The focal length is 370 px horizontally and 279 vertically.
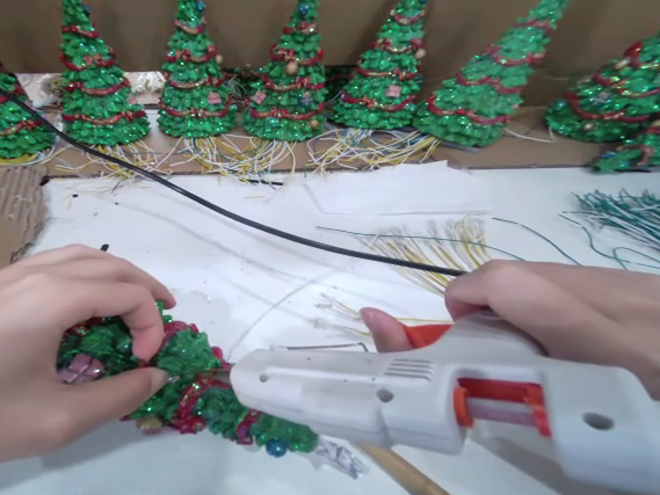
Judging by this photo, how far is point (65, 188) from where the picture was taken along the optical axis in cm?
30.7

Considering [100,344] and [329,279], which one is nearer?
[100,344]

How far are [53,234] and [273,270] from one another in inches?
7.73

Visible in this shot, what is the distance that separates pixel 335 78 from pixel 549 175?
295 mm

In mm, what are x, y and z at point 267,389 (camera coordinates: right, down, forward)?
(-22, 65, 126)

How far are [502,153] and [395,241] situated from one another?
23.3 centimetres

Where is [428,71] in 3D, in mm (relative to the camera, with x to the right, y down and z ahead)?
(108, -281, 497)

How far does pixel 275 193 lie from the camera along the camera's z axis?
36.1 cm

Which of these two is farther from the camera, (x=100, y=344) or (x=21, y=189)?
(x=21, y=189)

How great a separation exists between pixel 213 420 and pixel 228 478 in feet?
0.160

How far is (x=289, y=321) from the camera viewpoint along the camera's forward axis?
25.8 centimetres

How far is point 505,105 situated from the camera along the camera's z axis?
44.6cm

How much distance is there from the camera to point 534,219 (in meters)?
0.397

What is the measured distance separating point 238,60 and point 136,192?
257mm

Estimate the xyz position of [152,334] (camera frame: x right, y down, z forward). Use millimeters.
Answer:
(-75, 50, 143)

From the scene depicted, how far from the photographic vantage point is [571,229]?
0.395m

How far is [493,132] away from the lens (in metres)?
0.466

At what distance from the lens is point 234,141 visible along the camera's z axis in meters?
0.415

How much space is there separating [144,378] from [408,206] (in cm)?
30.9

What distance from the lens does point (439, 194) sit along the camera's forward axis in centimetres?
40.1
